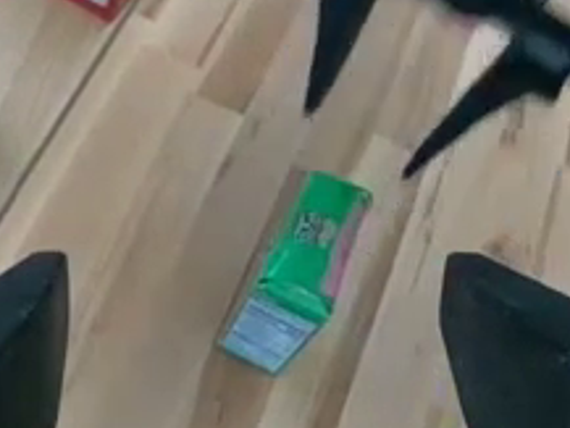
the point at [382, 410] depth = 53.9 cm
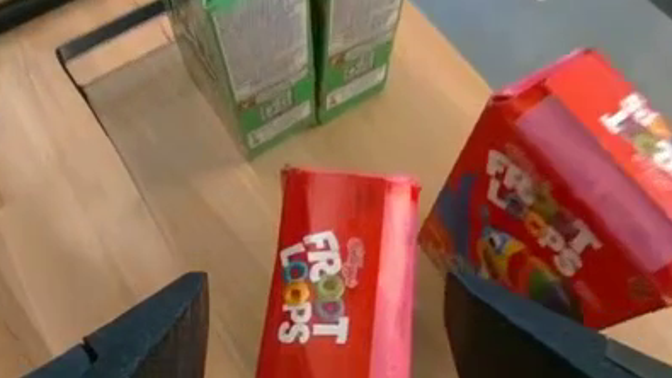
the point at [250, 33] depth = 20.6 cm
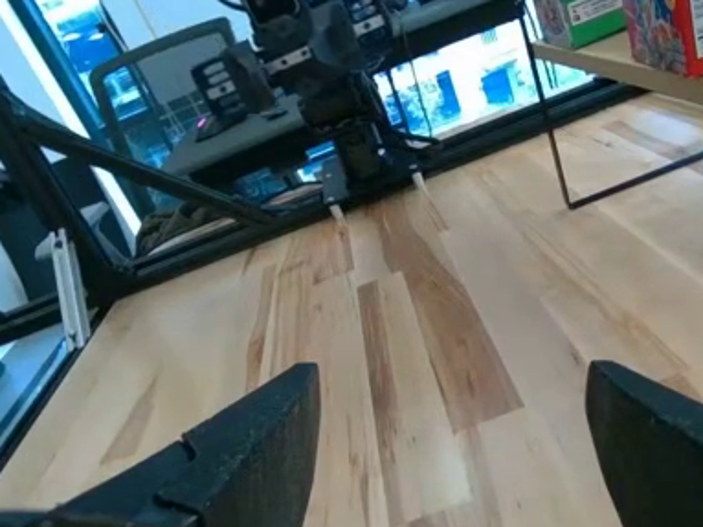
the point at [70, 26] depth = 361.5 cm
